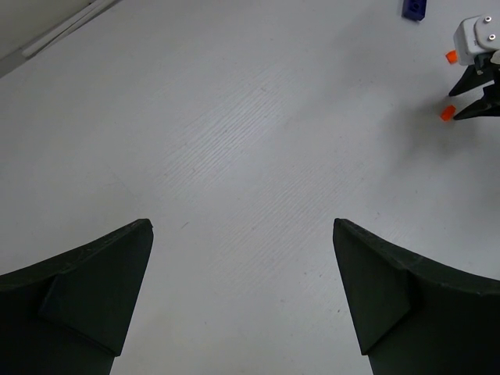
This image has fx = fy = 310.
<question>Does the end effector need a leftward or rightward shift to align with the small orange lego seen at 447,115?</question>
<answer>Right for the small orange lego seen at 447,115.</answer>
<question>Along the approach axis only, how far from the fingertips to the small orange lego seen at 447,115?</question>
<answer>Roughly 293 millimeters.</answer>
